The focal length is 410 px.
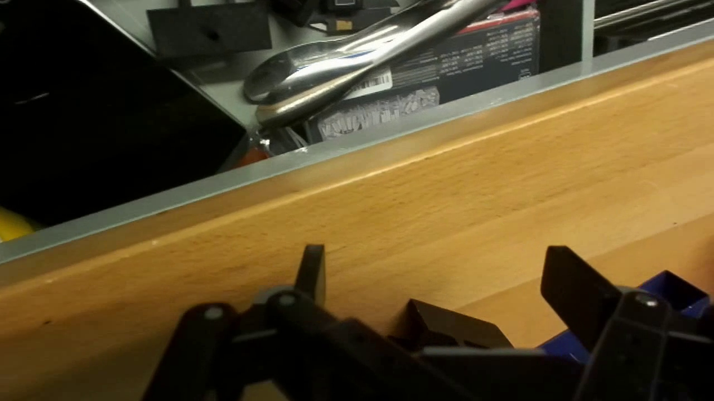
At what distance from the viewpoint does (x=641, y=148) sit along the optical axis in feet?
0.849

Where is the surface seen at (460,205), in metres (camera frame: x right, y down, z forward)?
(0.060, 0.001, 0.243)

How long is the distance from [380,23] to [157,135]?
7.51 inches

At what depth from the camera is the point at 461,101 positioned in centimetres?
28.8

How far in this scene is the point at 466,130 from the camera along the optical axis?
0.774 ft

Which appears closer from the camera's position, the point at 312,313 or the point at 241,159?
the point at 312,313

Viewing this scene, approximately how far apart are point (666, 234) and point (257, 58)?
13.07 inches

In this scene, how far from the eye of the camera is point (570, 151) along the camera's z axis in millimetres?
246

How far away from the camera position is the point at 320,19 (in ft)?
1.046

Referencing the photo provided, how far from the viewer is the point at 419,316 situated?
0.253 m

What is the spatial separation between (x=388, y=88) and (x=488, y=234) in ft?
0.469

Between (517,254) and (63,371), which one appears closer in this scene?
(63,371)

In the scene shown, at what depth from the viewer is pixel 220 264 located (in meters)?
0.220

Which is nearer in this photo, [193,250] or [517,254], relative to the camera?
[193,250]

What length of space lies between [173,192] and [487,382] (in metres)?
0.227

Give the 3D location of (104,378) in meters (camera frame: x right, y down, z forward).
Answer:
(-0.143, 0.099, 0.231)

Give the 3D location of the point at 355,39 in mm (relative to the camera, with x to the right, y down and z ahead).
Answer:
(-3, -127, 318)

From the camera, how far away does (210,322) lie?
0.103 metres

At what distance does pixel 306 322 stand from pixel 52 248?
0.196 metres

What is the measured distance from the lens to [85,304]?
0.685 ft

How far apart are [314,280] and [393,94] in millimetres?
235

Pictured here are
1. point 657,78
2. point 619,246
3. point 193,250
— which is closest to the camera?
point 193,250

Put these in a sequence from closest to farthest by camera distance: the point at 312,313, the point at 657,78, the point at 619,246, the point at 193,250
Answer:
the point at 312,313 < the point at 193,250 < the point at 657,78 < the point at 619,246
